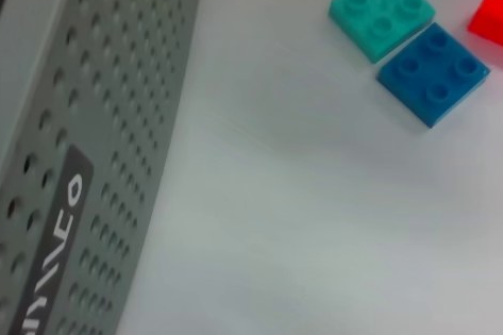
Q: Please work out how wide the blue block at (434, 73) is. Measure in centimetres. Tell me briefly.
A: Maybe 3.3 cm.
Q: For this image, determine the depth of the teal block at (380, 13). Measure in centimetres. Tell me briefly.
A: Roughly 27.6 cm.
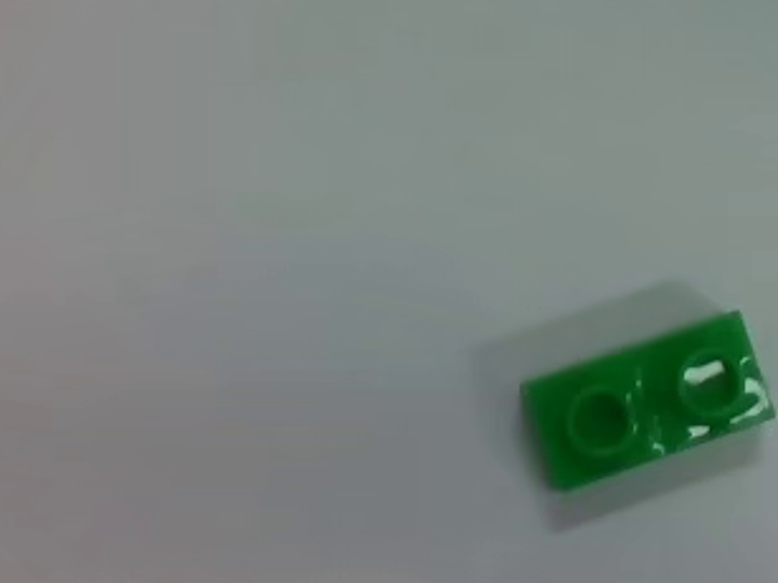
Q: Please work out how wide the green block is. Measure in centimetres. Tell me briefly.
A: Maybe 1.6 cm.
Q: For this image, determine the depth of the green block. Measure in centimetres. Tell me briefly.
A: Roughly 21.0 cm.
